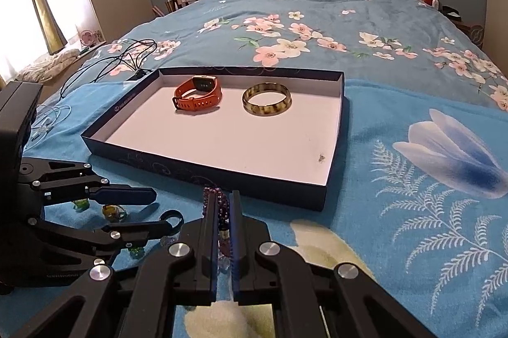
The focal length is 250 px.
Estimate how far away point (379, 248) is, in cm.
14.6
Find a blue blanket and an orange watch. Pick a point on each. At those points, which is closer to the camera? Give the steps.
Blue blanket: at (436, 185), depth ≈ 16.5 cm
Orange watch: at (202, 83), depth ≈ 36.6 cm
Comparison: 16.5 < 36.6
Closer: blue blanket
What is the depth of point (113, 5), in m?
2.252
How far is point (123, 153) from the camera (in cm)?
26.7
